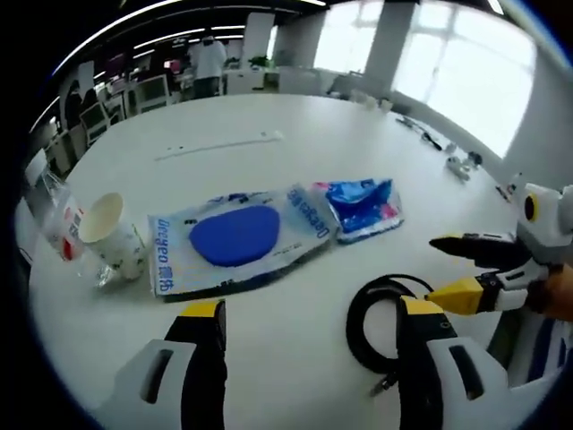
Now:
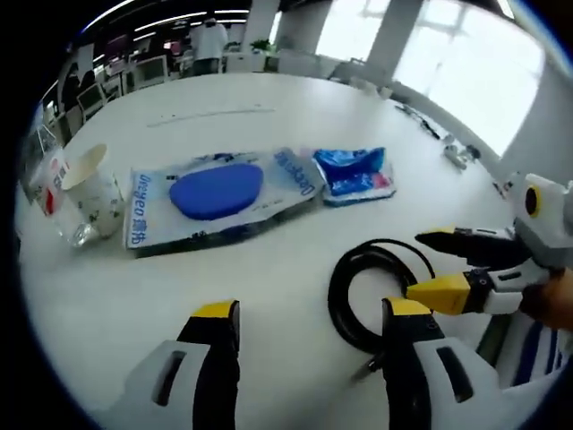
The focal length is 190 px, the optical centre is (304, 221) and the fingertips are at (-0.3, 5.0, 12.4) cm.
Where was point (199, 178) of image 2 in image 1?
[217, 223]
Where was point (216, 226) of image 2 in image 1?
[242, 274]
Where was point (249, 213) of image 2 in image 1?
[271, 259]
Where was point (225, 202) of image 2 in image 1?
[246, 248]
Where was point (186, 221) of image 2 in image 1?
[211, 268]
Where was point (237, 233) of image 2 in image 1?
[262, 279]
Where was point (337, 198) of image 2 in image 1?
[349, 235]
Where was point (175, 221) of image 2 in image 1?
[199, 267]
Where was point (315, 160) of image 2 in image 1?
[327, 200]
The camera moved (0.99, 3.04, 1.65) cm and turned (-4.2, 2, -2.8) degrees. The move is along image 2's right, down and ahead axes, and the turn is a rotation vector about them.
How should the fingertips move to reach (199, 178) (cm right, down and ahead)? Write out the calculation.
In image 1: (217, 223)
Lens distortion: too large to triangulate
Estimated depth ≈ 18.5 cm
Right of the camera ≈ -11.8 cm
Down from the camera ≈ -4.7 cm
From the fingertips = (right, down, depth) - fingertips = (-11.8, -4.7, 18.5) - (-0.3, 5.0, 12.4) = (-11.5, -9.7, 6.1) cm
Is that point where the fingertips would close? no
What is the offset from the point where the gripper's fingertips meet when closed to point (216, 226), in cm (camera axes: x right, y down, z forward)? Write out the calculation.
In image 1: (242, 274)
Lens distortion: too large to triangulate
Estimated depth ≈ 15.7 cm
Right of the camera ≈ -7.9 cm
Down from the camera ≈ 0.5 cm
From the fingertips = (right, down, depth) - fingertips = (-7.9, 0.5, 15.7) - (-0.3, 5.0, 12.4) = (-7.6, -4.5, 3.3) cm
Is that point where the fingertips would close? no
